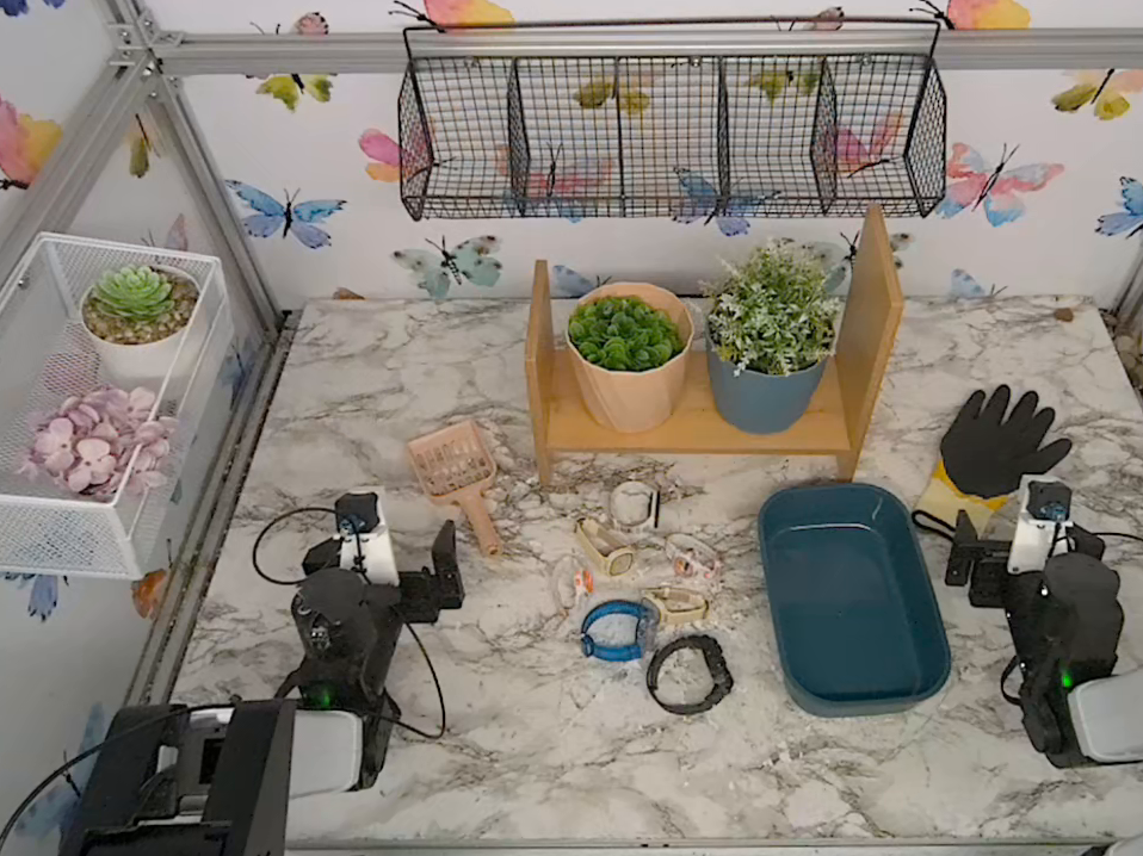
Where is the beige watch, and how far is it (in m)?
(622, 560), 0.974 m
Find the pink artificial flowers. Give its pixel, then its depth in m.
(106, 442), 0.635 m
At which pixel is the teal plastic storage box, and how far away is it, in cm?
(858, 618), 93.7 cm
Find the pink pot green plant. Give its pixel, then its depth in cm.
(628, 343), 93.2 cm
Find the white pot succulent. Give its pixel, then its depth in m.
(136, 317), 0.726 m
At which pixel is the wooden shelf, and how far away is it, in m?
(555, 428), 1.012 m
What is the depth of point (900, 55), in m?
0.939
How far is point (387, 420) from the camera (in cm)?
112.5
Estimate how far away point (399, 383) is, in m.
1.157
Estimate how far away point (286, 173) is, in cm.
109.0
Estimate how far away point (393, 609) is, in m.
0.797
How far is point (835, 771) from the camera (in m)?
0.855
